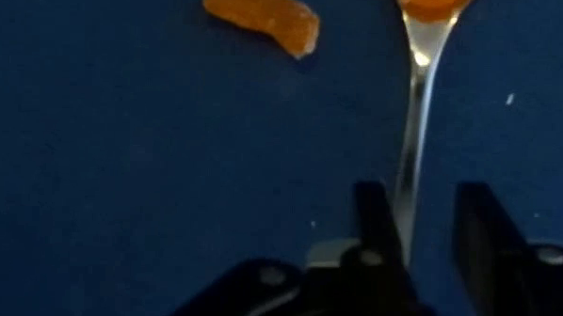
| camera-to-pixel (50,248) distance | 20 cm |
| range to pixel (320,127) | 19 cm |
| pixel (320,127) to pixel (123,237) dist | 7 cm |
